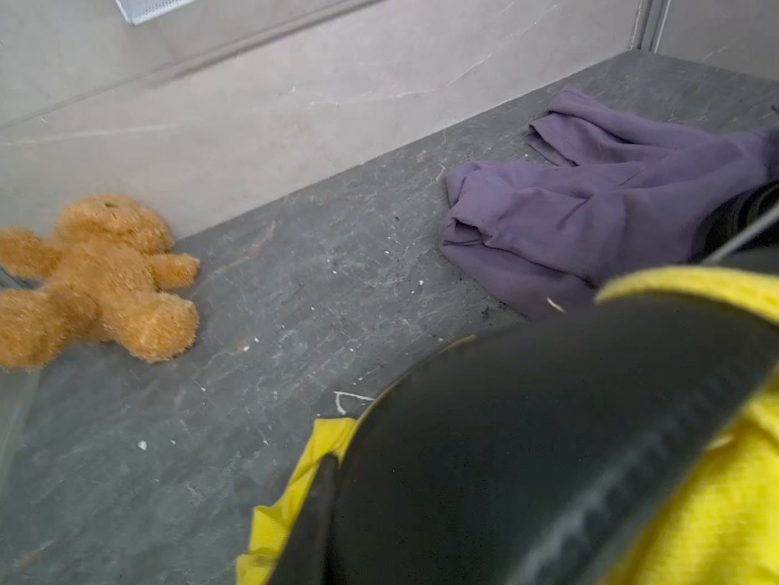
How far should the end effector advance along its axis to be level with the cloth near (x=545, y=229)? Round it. 32 centimetres.
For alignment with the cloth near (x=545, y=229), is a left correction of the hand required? No.
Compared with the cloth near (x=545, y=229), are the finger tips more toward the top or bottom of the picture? Bottom.
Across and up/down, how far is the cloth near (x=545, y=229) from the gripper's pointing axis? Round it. 21 centimetres right; 7 centimetres down.
